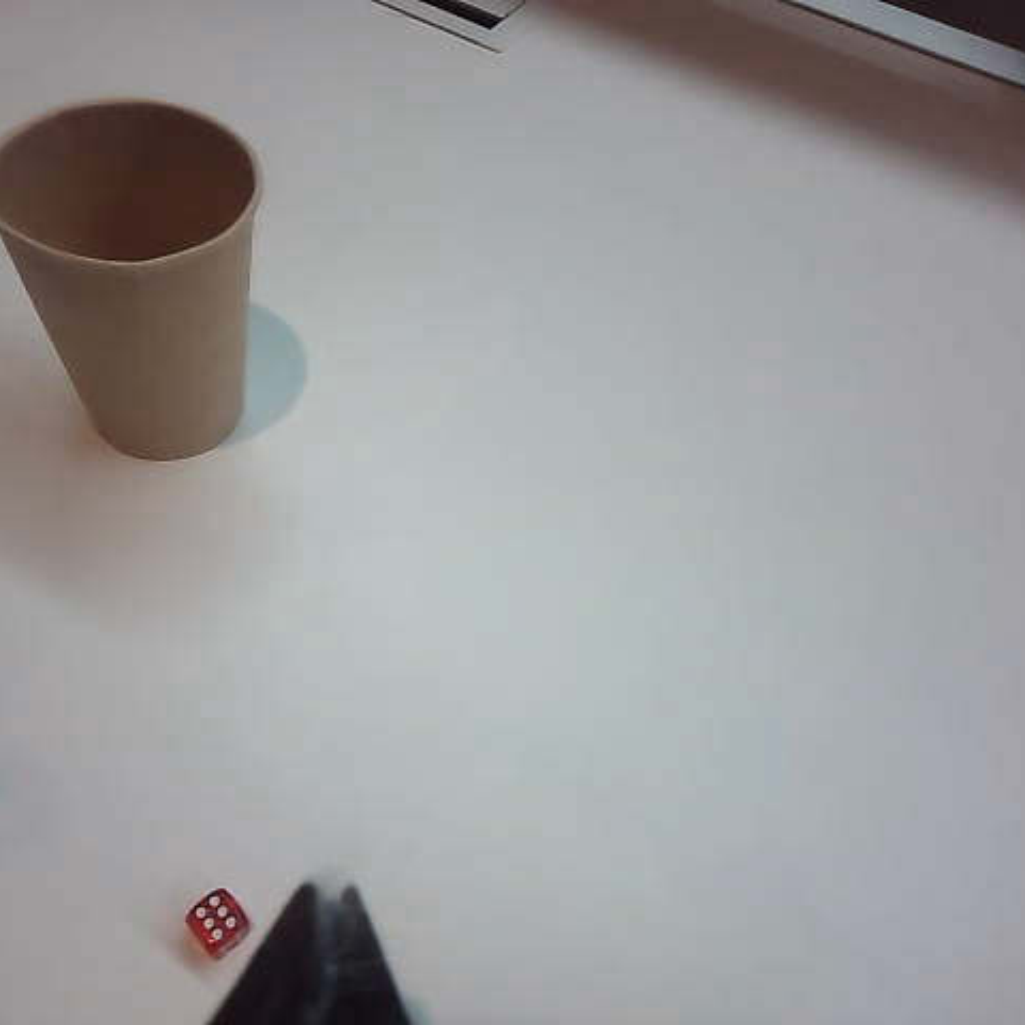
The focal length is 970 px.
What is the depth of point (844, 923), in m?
0.257
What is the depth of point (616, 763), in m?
0.278
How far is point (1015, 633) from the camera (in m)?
0.314
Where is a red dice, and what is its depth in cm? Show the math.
Pixel: (218, 921)
Edge pixels: (199, 898), (236, 947)
Size in pixels = sqrt((236 - 199)^2 + (947 - 898)^2) = 61 px
Real size: about 1.5 cm
Distance from the camera = focal length * real size / size in pixels = 970 * 1.5 / 61 = 23.9 cm
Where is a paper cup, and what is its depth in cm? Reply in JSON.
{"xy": [135, 276], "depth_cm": 25.4}
